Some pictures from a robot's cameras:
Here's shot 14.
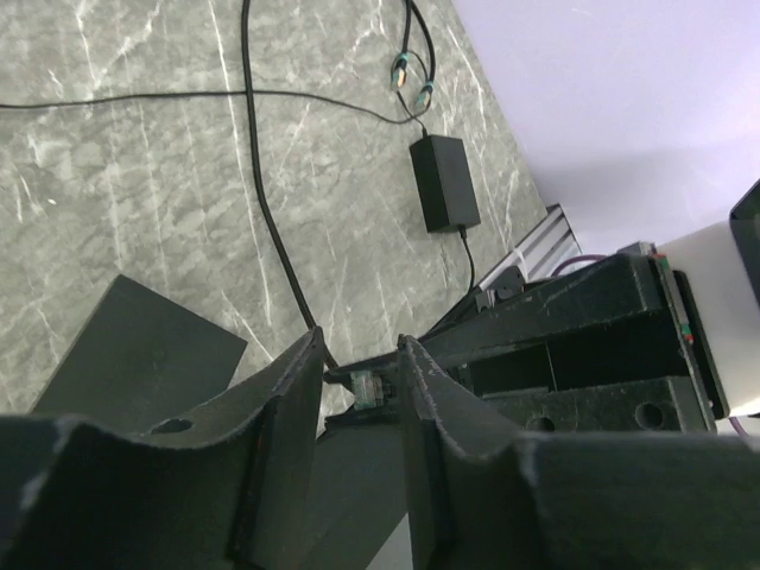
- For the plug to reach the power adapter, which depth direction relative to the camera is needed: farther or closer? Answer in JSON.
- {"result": "farther"}
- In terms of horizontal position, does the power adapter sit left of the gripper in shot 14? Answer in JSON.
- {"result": false}
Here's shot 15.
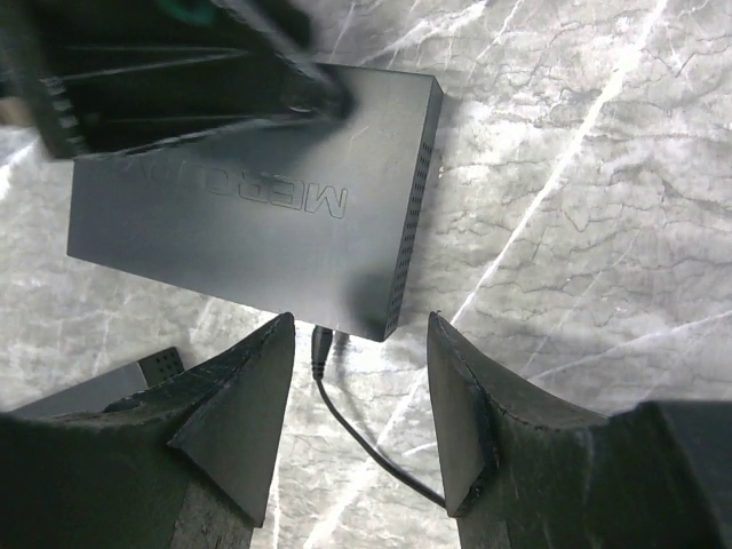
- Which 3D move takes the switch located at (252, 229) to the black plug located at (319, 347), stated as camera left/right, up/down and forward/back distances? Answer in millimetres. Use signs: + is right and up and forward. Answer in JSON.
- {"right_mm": 26, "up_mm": -50, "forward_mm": 14}
